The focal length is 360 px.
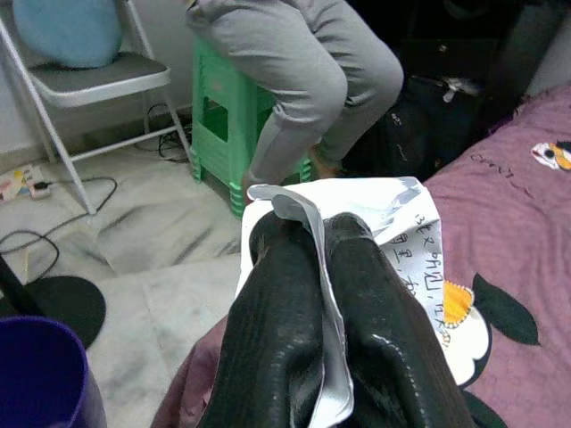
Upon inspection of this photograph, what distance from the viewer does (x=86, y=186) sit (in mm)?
1293

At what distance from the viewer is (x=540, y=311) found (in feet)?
1.451

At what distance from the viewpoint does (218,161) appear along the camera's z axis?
1155 mm

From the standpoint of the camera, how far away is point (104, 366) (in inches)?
33.26

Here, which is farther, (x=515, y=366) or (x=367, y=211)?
(x=515, y=366)

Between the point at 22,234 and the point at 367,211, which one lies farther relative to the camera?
the point at 22,234

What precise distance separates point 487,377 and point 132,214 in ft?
3.611

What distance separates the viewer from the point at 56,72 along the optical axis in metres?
1.098

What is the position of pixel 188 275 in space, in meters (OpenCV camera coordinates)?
(-0.267, 0.178, 1.026)

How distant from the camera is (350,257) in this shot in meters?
0.069

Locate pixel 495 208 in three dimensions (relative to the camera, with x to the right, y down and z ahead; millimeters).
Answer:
(348, -8, 597)

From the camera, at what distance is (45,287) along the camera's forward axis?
0.965 m

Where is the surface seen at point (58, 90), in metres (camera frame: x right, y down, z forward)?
(-0.615, -0.335, 0.996)

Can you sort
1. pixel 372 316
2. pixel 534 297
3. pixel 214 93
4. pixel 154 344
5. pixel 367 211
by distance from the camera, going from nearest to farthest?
pixel 372 316, pixel 367 211, pixel 534 297, pixel 154 344, pixel 214 93

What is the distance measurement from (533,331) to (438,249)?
411mm

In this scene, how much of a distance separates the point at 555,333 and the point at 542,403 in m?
0.105

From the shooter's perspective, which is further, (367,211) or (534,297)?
(534,297)

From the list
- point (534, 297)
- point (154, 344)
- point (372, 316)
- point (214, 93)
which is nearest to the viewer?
point (372, 316)

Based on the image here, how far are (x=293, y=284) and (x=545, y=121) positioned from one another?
103.2 cm

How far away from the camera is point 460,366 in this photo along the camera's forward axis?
1.241 ft

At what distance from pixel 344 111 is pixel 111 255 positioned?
78.0 centimetres

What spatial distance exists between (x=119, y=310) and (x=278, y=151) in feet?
1.896

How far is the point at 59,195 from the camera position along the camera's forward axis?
125.1cm
